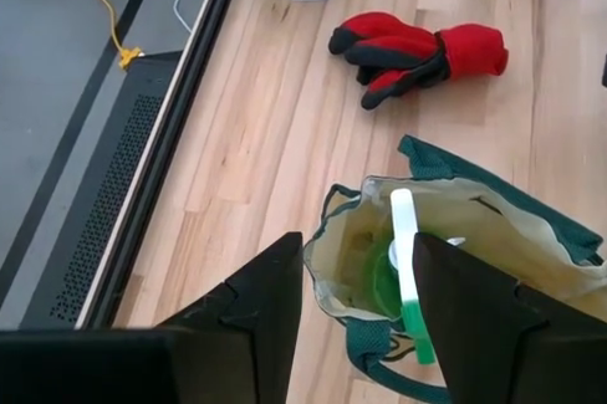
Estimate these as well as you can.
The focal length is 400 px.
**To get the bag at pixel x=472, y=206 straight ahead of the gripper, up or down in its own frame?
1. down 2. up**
1

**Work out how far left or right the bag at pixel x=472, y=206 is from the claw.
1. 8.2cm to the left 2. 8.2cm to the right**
2

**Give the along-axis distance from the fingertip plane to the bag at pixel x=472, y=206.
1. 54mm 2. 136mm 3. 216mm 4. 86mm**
2

